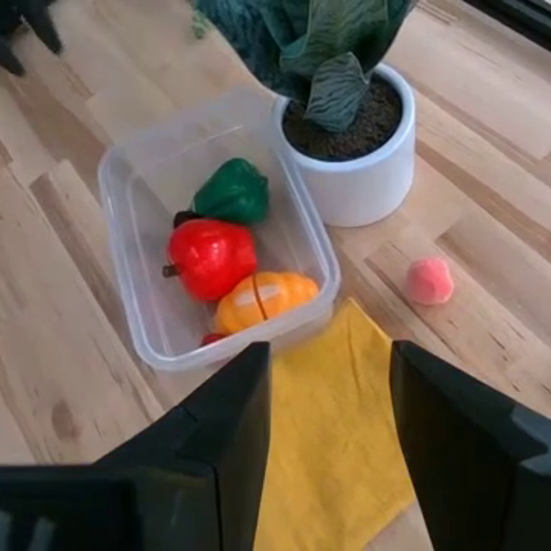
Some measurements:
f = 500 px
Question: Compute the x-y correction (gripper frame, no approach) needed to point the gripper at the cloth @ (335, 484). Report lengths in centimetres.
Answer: It's 2 centimetres to the right and 17 centimetres down.

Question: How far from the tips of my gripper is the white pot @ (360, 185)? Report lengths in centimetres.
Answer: approx 23 centimetres

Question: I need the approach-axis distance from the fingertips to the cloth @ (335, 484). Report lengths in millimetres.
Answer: Close to 139 millimetres.

